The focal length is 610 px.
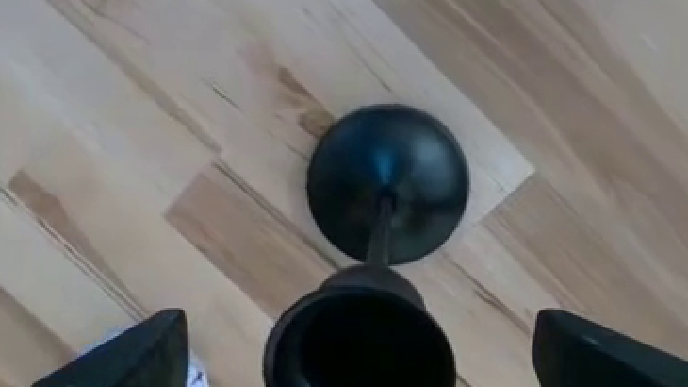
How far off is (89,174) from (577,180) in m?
0.217

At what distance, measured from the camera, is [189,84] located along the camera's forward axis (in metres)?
0.266

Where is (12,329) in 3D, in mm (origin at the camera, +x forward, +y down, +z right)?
(299, 69, -170)

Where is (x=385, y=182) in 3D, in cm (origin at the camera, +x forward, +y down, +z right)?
(25.0, -0.4, 1.6)

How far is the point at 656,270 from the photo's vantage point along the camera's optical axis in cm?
27.0

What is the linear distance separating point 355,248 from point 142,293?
108 mm

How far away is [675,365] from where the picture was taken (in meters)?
0.083

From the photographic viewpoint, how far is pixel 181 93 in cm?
26.7

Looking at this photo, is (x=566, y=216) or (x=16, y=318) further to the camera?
(x=16, y=318)

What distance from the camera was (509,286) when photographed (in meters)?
0.275

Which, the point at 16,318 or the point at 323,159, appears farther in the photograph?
the point at 16,318

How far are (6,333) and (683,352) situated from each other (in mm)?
327

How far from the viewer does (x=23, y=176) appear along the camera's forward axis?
28.1 cm

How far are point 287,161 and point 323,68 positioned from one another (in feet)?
0.140

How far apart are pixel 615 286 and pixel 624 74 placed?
0.298 feet

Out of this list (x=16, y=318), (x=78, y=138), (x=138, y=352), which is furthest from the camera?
(x=16, y=318)

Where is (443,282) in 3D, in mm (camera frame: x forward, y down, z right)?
(277, 40, 45)

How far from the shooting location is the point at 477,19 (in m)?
0.253

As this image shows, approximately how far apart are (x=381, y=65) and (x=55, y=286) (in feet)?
0.620

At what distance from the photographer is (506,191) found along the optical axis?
26.7 cm

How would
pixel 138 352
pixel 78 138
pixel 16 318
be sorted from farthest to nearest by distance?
pixel 16 318
pixel 78 138
pixel 138 352

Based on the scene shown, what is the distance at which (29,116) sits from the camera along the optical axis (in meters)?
0.275

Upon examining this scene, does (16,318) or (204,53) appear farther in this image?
(16,318)
